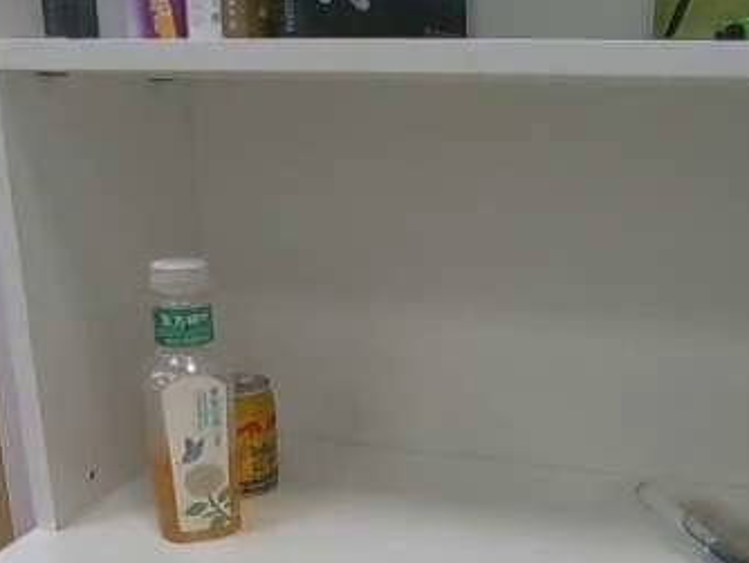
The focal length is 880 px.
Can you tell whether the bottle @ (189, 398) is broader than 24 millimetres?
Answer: Yes.
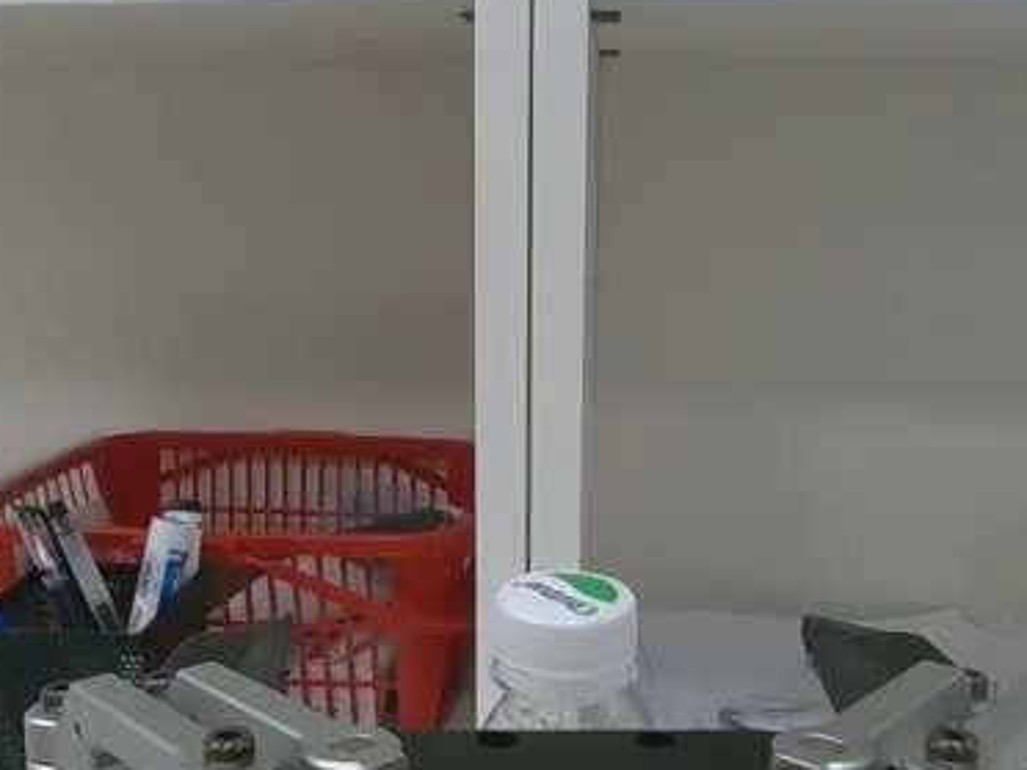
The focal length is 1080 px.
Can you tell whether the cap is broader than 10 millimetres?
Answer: Yes.
